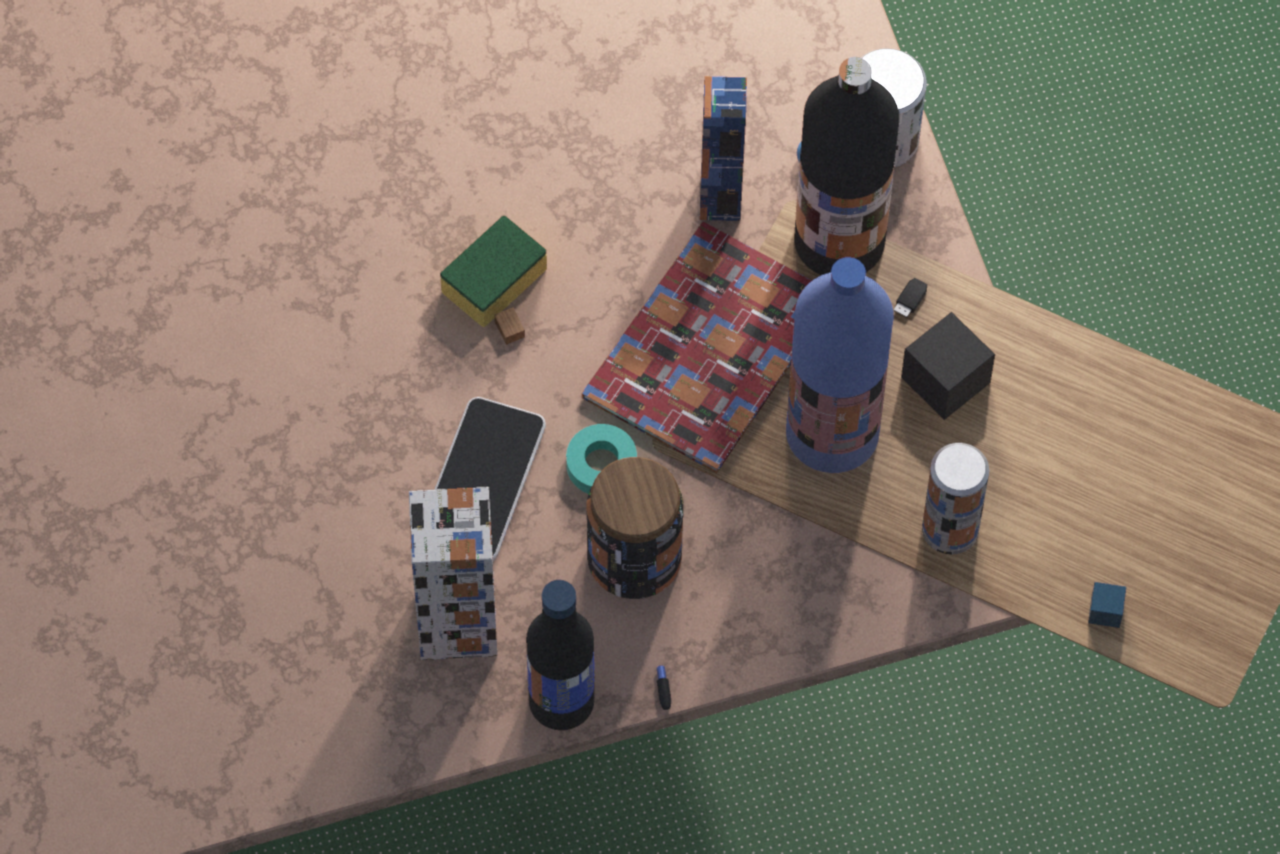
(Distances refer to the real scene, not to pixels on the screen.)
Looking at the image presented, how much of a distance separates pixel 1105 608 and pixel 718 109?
1.906 feet

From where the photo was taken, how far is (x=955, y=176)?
534.6 cm

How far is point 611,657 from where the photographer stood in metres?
4.080

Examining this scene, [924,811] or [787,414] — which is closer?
[787,414]

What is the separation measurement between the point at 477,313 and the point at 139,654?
45.9 cm

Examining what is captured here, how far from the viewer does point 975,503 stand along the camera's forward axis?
4034 mm

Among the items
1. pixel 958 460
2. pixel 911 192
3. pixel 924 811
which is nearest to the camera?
pixel 958 460

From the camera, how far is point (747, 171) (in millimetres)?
4311

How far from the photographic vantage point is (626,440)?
415.8cm

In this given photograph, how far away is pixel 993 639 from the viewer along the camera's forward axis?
199.80 inches

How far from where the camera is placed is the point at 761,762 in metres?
5.006

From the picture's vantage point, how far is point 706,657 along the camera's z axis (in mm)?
4081

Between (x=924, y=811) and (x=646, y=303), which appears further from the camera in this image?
(x=924, y=811)

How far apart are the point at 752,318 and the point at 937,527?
0.293 metres

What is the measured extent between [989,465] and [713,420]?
262 millimetres

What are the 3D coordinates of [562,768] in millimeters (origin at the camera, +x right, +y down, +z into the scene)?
(-87, 383, 5001)

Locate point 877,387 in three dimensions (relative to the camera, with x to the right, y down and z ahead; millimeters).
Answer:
(215, -36, 4040)

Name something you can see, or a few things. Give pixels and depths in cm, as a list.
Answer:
- sponge (493, 270): 421.7 cm
- plug (663, 688): 405.5 cm
